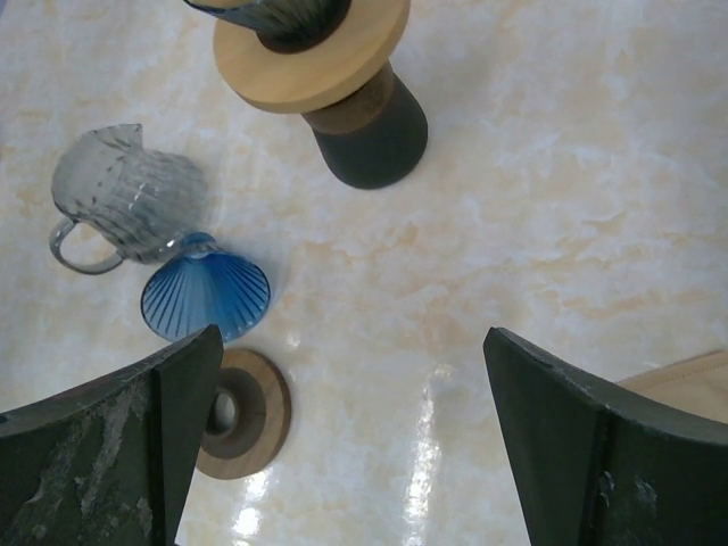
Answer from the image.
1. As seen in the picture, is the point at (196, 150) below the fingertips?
No
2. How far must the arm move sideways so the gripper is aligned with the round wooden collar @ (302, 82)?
2.9 centimetres to the left
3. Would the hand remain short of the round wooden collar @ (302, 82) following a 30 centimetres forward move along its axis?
No
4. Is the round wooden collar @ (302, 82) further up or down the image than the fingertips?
Up
